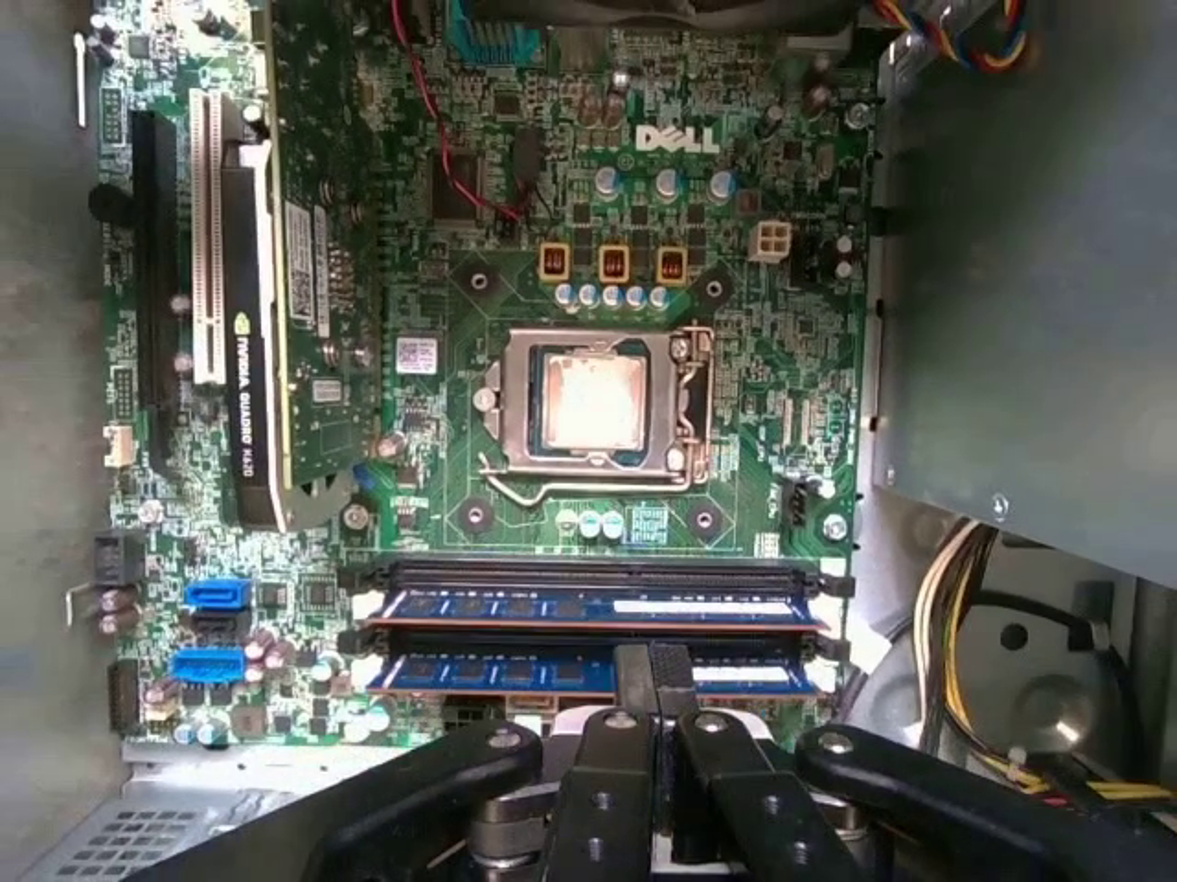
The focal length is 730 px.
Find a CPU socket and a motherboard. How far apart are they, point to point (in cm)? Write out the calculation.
CPU socket: pixel (594, 408), depth ~ 23.1 cm
Motherboard: pixel (484, 311), depth ~ 23.2 cm
Gap in the image plane ~ 4.7 cm
Depth gap = 23.2 - 23.1 = 0.1 cm
Straight-line distance = sqrt(gap in the image plane**2 + depth gap**2) = sqrt(4.7**2 + 0.1**2) = 4.7 cm
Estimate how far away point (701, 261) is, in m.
0.232
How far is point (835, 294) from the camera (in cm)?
23.4
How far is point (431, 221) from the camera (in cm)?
23.0
